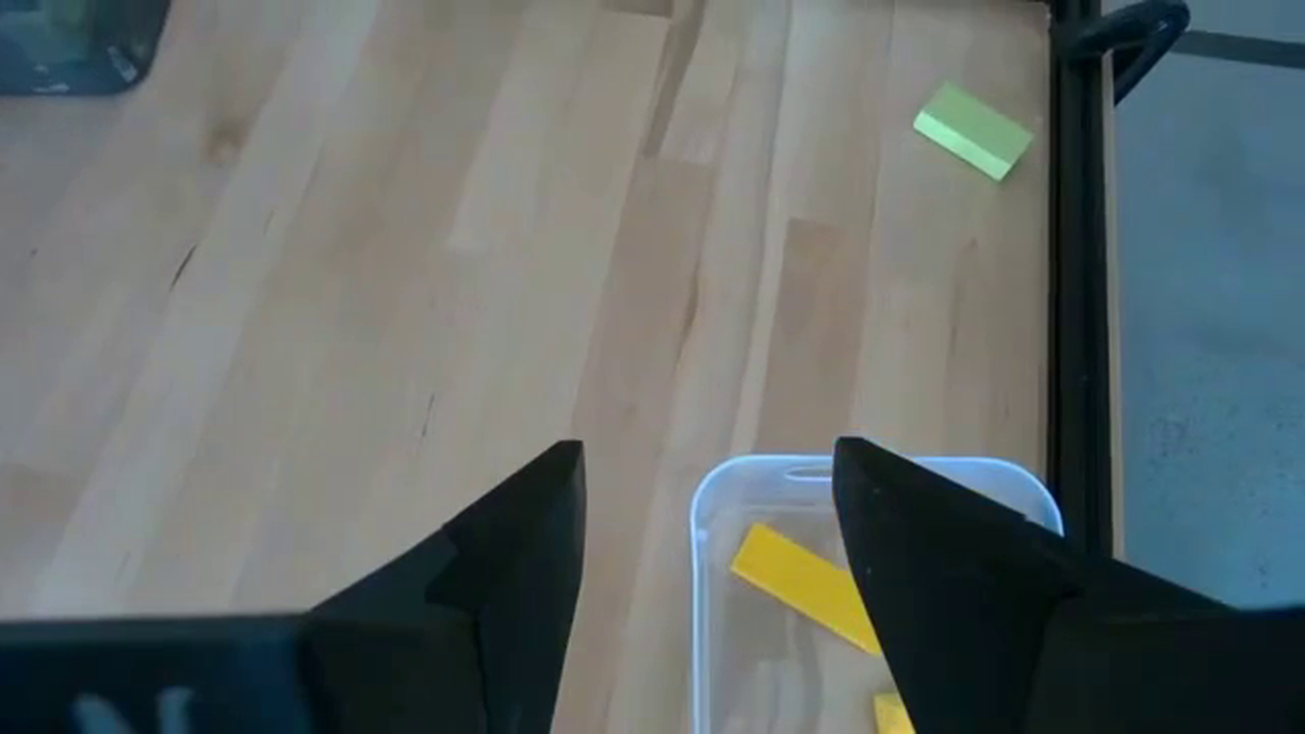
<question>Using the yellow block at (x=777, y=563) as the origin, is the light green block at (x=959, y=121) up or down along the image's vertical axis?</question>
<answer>Up</answer>
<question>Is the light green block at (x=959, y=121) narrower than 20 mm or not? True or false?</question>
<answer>False</answer>
